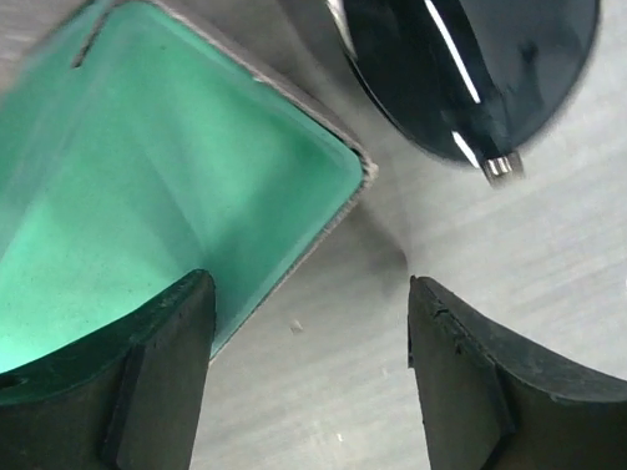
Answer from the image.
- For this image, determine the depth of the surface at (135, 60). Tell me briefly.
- Somewhere near 119 millimetres.
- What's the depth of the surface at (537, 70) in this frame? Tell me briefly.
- It's roughly 113 millimetres from the lens.
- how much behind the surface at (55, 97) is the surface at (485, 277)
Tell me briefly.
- That's about 38 millimetres.
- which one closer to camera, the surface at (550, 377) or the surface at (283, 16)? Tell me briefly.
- Should be the surface at (550, 377).
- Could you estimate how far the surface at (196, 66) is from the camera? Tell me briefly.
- I'd estimate 120 millimetres.
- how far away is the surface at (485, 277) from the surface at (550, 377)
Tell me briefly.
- The distance is about 88 millimetres.
